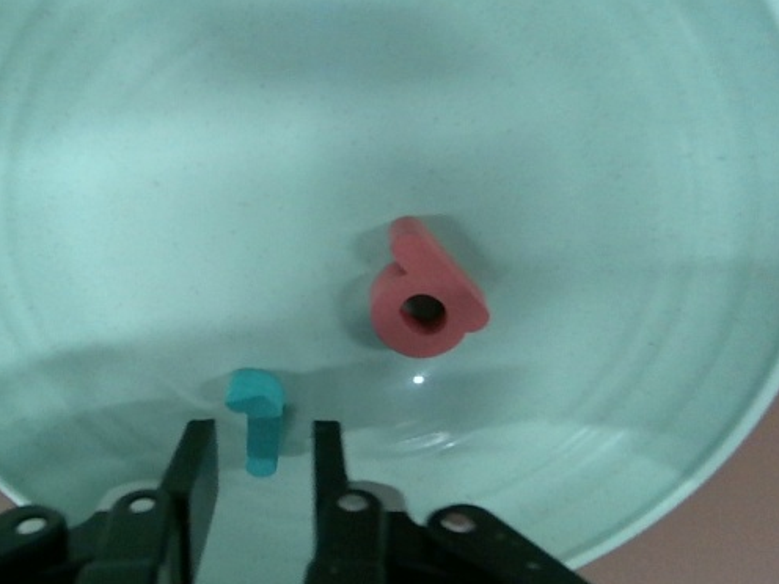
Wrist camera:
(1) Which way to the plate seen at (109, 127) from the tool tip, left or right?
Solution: Left, no doubt.
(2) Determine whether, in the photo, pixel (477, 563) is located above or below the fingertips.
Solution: Pixel (477, 563) appears below the fingertips in the photo.
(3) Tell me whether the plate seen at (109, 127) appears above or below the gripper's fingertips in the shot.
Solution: The plate seen at (109, 127) appears above the gripper's fingertips in the shot.
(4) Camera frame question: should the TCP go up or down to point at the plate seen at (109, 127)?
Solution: Head up to aim at the plate seen at (109, 127).
